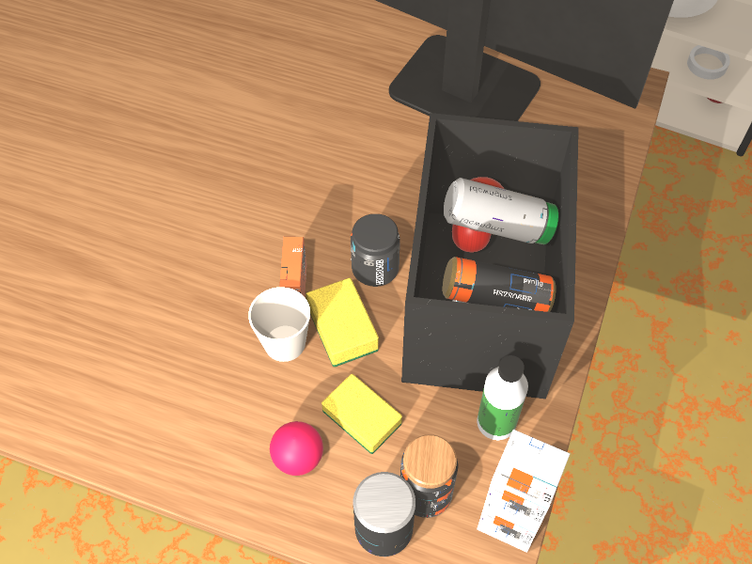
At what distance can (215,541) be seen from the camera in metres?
1.830

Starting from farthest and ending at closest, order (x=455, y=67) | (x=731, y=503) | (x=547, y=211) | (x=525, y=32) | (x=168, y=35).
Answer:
1. (x=731, y=503)
2. (x=168, y=35)
3. (x=455, y=67)
4. (x=525, y=32)
5. (x=547, y=211)

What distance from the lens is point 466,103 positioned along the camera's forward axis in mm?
1555

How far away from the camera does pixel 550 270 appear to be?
4.332 ft

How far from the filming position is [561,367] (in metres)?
1.313

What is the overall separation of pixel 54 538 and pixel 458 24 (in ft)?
4.067

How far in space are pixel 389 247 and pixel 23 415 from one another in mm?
552

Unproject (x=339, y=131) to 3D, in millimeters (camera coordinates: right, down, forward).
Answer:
(-59, -248, 1538)

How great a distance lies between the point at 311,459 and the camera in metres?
1.189

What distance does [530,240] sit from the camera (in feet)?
4.147

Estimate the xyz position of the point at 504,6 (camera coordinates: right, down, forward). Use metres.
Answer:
(0.191, -0.410, 1.392)

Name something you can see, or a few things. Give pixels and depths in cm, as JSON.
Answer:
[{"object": "jar", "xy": [375, 250], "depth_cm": 130.1}, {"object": "bottle", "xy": [502, 399], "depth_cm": 115.2}]

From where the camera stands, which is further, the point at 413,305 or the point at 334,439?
the point at 334,439

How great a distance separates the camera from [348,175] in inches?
58.68

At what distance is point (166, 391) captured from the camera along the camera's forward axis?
1.295 meters

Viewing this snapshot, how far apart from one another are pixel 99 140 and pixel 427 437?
775 millimetres

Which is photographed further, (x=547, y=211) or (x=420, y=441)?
(x=547, y=211)

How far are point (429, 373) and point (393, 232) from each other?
0.673 ft
